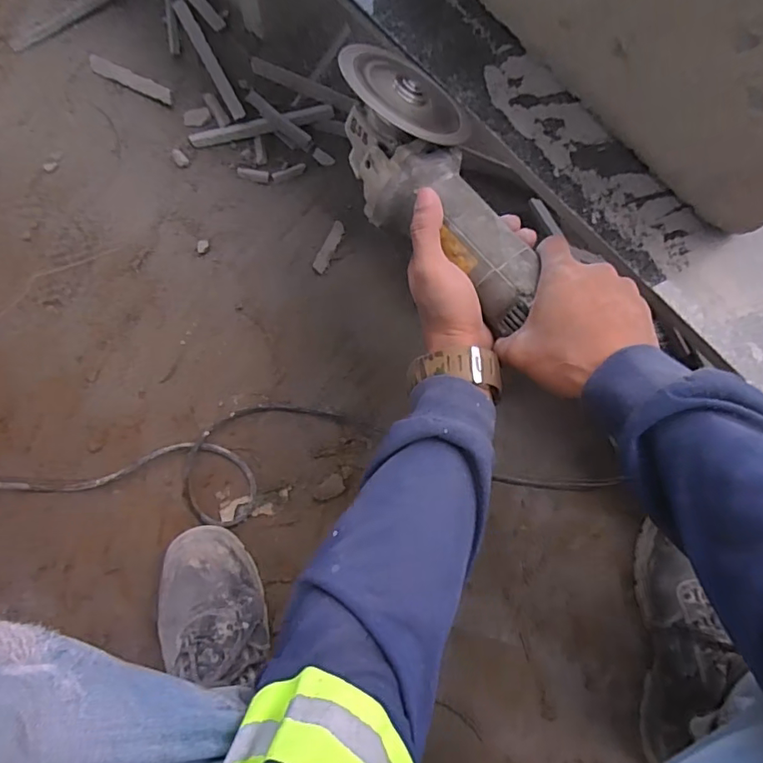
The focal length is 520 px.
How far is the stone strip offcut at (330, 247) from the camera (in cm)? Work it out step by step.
Edge pixels: (342, 222), (316, 273)
Actual size: about 7.1 cm
Size in the image = sqrt((342 - 316)^2 + (273 - 222)^2) = 57 px
Depth = focal length * actual size / size in the image = 520 * 7.1 / 57 = 64.8 cm
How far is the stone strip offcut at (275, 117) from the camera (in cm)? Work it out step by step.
Edge pixels: (246, 95), (311, 148)
Actual size: about 10.6 cm
Size in the image = sqrt((311 - 246)^2 + (148 - 95)^2) = 84 px
Depth = focal length * actual size / size in the image = 520 * 10.6 / 84 = 65.6 cm
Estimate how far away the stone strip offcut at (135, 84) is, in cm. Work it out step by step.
Edge pixels: (89, 60), (172, 99)
Actual size: about 11.8 cm
Size in the image = sqrt((172 - 89)^2 + (99 - 60)^2) = 92 px
Depth = focal length * actual size / size in the image = 520 * 11.8 / 92 = 66.7 cm
